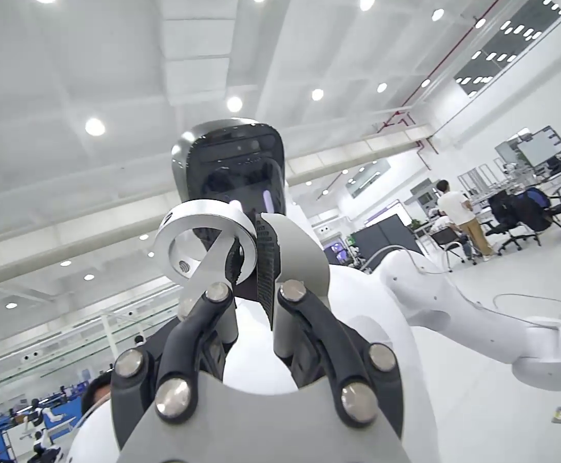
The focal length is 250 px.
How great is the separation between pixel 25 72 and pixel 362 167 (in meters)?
7.175

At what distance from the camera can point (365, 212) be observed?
7.180 meters

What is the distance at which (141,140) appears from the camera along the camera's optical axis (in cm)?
395.4

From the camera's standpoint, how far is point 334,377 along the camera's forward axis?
0.064 meters

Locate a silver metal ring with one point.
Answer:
[194,242]

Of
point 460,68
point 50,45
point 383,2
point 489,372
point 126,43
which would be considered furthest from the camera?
point 460,68

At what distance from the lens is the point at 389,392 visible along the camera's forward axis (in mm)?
65

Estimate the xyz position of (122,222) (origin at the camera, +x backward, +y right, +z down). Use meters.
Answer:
(-4.501, -3.043, -0.160)

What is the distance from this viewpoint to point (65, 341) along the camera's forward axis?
579.2cm

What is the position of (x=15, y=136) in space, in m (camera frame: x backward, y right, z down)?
(-2.924, -3.556, -1.272)

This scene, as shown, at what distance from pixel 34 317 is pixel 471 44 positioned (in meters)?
12.292

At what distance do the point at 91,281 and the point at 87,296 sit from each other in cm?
46.2

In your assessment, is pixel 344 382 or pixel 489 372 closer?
pixel 344 382

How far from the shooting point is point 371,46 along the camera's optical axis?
446.9 cm

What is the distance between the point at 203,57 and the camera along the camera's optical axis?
3350mm

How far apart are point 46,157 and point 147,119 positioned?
1568 millimetres

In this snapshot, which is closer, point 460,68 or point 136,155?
point 136,155

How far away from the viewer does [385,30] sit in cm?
426.2
